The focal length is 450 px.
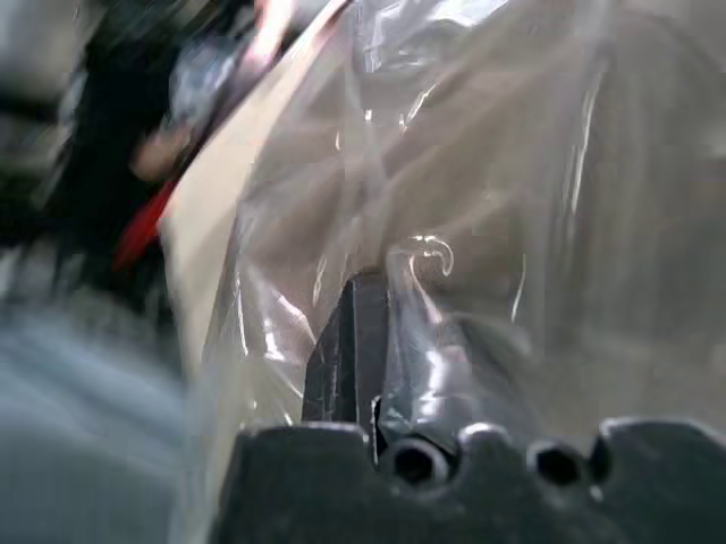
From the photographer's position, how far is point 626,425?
0.214 feet

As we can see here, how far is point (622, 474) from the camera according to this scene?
0.181ft

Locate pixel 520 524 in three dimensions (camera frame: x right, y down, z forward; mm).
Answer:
(18, 29, 51)

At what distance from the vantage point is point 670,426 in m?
0.062

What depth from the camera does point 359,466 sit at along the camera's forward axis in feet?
0.178

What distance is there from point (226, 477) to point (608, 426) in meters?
0.051

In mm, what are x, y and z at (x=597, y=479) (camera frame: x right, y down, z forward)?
(30, 27, 56)

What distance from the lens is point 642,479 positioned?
2.13 inches

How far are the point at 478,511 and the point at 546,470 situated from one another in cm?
1.4

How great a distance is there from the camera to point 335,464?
0.179 ft

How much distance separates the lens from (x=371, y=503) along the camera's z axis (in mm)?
51

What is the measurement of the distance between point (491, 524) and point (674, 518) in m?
0.020

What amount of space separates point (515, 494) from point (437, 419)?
0.142ft

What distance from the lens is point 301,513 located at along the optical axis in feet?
0.164

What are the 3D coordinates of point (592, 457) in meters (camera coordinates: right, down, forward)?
(0.032, 0.026, 0.061)

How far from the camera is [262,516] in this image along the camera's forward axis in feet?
0.163
